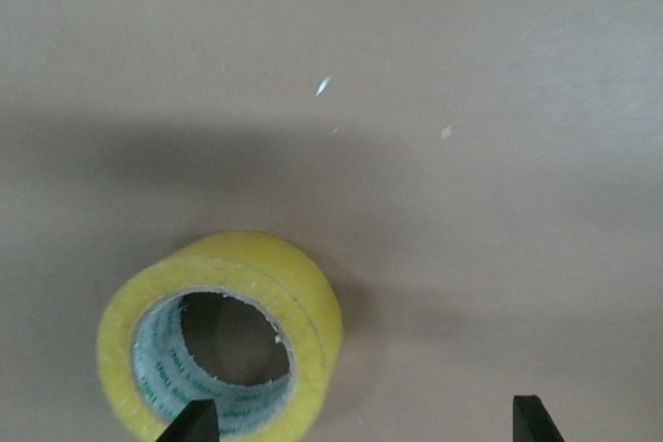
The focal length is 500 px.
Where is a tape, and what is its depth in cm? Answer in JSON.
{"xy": [150, 373], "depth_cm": 24.9}
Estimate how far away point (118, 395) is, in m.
0.241
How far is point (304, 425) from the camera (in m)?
0.237
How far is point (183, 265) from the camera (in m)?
0.222
